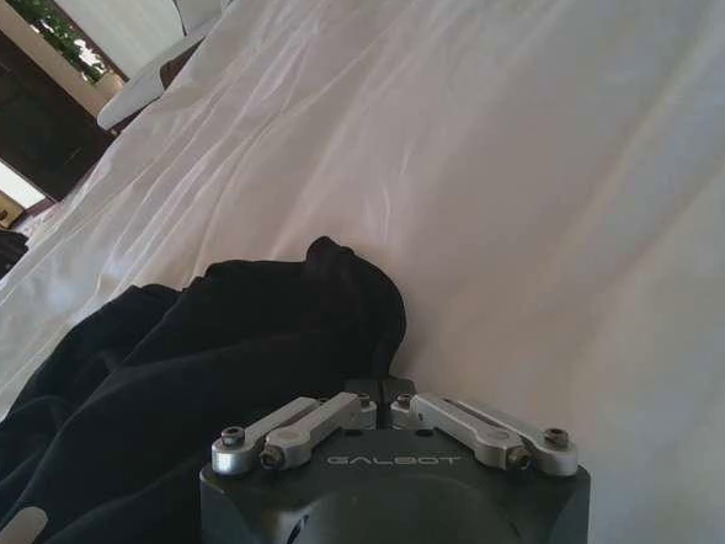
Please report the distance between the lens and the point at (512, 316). 8.0 in
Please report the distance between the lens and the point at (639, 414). 6.0 in
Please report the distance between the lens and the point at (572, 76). 10.6 in
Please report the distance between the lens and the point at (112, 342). 12.7 in
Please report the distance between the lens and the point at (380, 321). 8.8 in
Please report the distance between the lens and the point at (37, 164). 162.2 in
